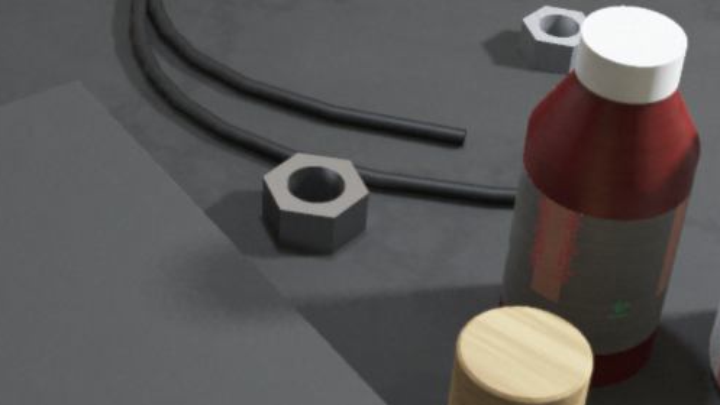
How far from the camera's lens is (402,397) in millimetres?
532

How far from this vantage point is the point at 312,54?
0.675 meters

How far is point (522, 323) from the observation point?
1.495ft

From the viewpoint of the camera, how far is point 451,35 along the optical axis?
69.2 centimetres

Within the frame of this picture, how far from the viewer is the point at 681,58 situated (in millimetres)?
482

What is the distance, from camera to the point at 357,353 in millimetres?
546

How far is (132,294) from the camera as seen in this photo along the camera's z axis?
1.647 ft

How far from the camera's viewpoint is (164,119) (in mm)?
636

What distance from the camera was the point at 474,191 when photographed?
605 millimetres
